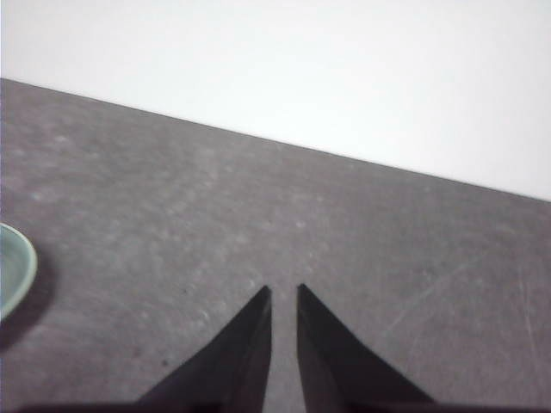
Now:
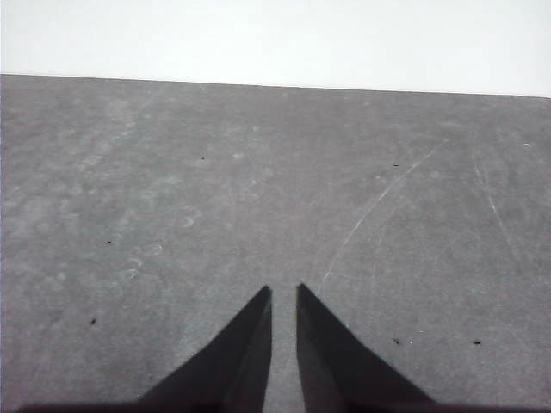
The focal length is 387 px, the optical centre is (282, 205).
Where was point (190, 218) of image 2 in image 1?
[252, 281]
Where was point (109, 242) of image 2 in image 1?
[185, 291]
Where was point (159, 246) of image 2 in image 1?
[224, 303]
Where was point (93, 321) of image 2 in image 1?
[165, 363]
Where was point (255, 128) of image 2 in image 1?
[319, 198]
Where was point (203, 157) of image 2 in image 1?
[270, 221]
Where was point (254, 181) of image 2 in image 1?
[311, 255]
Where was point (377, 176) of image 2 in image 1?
[424, 272]
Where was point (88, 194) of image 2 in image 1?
[173, 239]
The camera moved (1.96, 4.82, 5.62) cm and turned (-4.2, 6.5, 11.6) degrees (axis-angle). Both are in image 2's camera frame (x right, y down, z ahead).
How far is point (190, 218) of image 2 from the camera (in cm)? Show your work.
Same point in image 1: (252, 281)
Lens distortion: small
Corrected for the turn = (252, 281) rotated by (4.2, -6.5, -11.6) degrees = (221, 262)
Disparity in y = 262 - 218 = 44 px
Pixels from centre = 262 - 205 = 57 px
Depth = (focal length * move down - pixels from centre * move ahead) / disparity = (387 * 4.82 - 57 * 5.62) / 44 = (1865.34 - 320.34) / 44 = 1545 / 44 = 35.1 cm
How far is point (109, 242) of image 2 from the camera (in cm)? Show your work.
Same point in image 1: (185, 291)
Lens distortion: small
Corrected for the turn = (185, 291) rotated by (4.2, -6.5, -11.6) degrees = (156, 287)
Disparity in x = 156 - 109 = 47 px
Pixels from centre = 156 - 282 = -126 px
Depth = (focal length * move right - pixels from centre * move ahead) / disparity = (387 * 1.96 - (-126) * 5.62) / 47 = (758.52 - (-708.12)) / 47 = 1466.64 / 47 = 31.2 cm
